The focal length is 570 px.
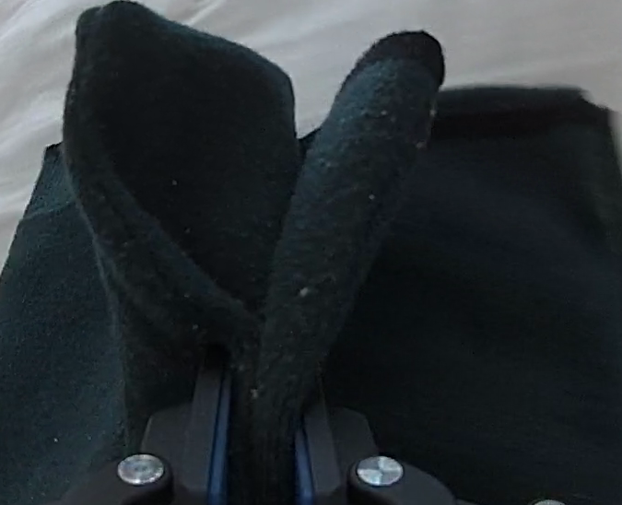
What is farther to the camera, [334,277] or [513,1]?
[513,1]

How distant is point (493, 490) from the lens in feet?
0.472

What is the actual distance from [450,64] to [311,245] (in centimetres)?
18.1

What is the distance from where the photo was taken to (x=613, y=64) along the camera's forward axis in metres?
0.220

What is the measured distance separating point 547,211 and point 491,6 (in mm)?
140

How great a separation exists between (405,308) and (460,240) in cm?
2.8

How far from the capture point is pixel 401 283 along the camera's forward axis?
18.0 cm

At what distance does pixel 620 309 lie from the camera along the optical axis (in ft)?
0.517

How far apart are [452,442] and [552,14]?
0.207 metres

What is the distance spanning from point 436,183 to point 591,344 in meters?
0.077

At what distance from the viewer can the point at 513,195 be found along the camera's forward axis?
182mm

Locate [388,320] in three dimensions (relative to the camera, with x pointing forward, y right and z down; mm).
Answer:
(178, 25, 21)

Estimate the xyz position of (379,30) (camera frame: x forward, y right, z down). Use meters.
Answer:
(0.282, 0.038, -0.115)

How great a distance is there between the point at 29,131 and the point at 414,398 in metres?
0.343

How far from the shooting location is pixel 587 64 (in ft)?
0.740

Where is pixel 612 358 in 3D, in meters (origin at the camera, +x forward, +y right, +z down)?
(0.151, 0.090, 0.033)

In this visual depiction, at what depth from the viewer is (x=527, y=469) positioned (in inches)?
5.66

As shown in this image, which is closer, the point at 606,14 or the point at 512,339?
the point at 512,339

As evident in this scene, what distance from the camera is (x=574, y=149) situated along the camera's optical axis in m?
0.185

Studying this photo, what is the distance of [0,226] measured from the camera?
335 mm

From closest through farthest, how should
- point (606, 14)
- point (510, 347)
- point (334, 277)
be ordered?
point (334, 277)
point (510, 347)
point (606, 14)

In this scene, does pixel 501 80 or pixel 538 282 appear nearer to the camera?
pixel 538 282

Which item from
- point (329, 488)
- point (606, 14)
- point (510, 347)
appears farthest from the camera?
point (606, 14)
